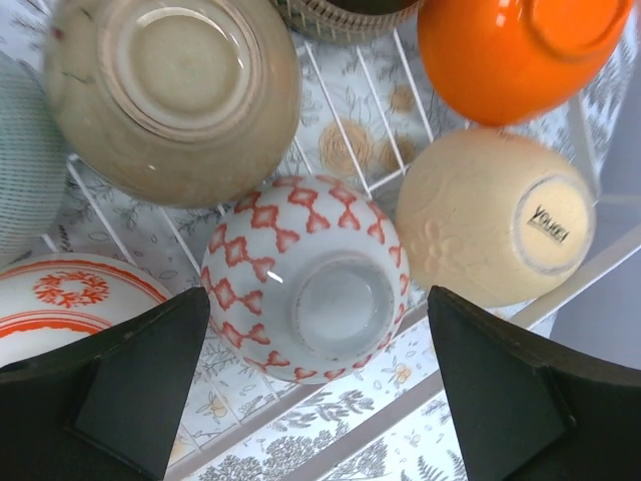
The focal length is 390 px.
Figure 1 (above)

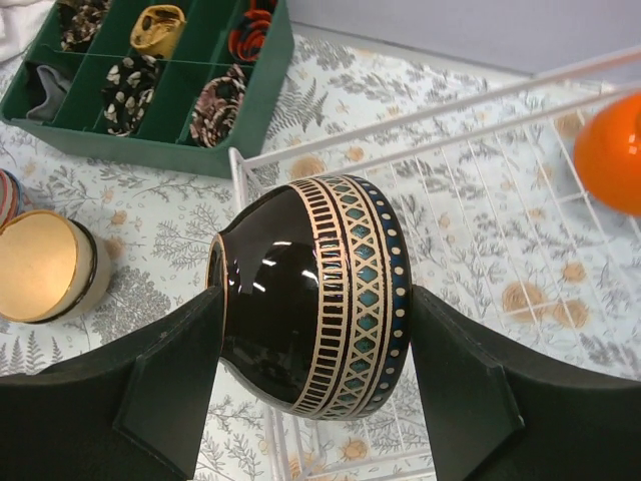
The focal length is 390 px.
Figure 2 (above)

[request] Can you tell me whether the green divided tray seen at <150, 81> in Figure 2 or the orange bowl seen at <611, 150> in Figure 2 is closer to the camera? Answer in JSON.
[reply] {"answer": "orange bowl"}
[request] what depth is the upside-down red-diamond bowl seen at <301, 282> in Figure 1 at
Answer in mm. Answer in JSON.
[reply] {"answer_mm": 165}
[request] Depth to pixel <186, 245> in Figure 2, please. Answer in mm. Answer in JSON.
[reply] {"answer_mm": 449}
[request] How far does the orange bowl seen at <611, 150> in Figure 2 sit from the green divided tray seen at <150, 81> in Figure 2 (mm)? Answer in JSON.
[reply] {"answer_mm": 479}
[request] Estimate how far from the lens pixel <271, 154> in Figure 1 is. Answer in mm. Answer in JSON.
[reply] {"answer_mm": 169}
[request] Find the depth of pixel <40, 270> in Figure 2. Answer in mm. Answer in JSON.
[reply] {"answer_mm": 393}
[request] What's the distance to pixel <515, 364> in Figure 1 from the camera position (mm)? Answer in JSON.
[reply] {"answer_mm": 82}
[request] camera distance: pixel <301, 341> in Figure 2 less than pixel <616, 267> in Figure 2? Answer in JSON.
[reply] {"answer": true}
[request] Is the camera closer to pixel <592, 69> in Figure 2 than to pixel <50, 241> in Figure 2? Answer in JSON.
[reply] {"answer": true}
